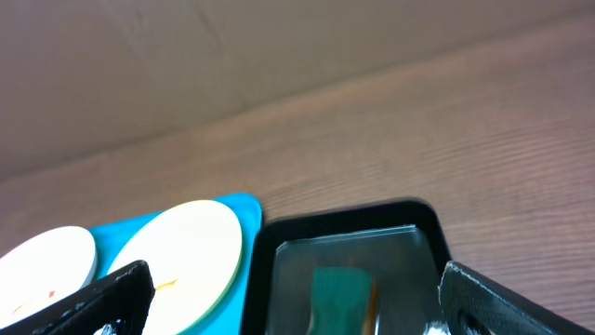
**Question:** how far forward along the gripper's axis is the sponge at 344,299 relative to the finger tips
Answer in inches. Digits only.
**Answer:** 5

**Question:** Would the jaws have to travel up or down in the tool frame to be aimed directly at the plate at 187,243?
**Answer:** down

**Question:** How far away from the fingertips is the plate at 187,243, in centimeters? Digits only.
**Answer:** 35

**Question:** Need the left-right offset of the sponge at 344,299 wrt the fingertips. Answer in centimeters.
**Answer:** 4 right

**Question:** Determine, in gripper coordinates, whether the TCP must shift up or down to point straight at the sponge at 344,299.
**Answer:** down

